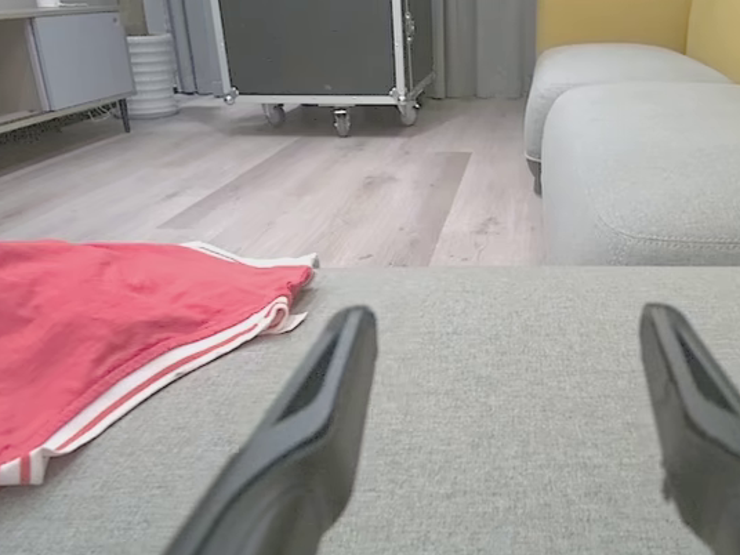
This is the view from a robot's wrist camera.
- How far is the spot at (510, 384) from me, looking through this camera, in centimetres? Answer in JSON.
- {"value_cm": 32.8}
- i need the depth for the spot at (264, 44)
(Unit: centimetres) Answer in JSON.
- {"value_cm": 273.7}
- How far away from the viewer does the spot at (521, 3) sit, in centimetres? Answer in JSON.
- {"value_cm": 351.3}
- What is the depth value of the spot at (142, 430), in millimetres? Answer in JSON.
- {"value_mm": 334}
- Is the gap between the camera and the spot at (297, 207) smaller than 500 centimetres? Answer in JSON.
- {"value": true}
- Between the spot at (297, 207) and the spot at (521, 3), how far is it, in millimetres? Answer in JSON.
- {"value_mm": 2260}
